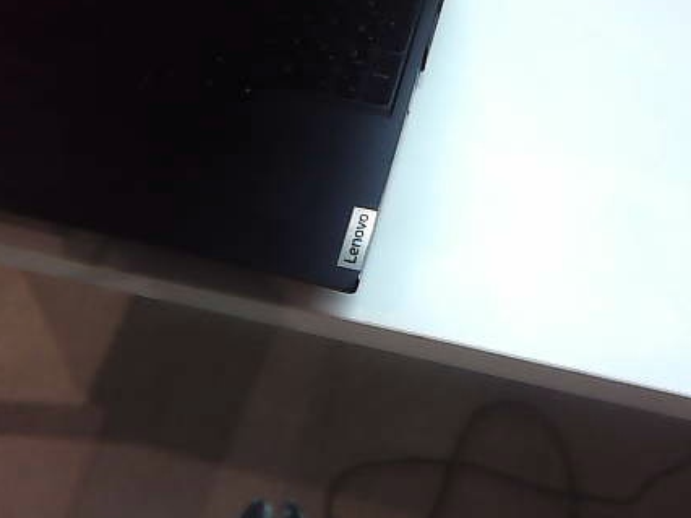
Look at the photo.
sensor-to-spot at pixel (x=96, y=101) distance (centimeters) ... 36.8
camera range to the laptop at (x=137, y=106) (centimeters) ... 36.6
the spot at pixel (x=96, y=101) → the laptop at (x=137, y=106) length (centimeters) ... 2.1
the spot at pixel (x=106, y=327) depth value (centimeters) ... 114.4
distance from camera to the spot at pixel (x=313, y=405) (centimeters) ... 108.5
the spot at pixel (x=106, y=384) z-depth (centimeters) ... 110.3
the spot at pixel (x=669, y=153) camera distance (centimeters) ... 37.7
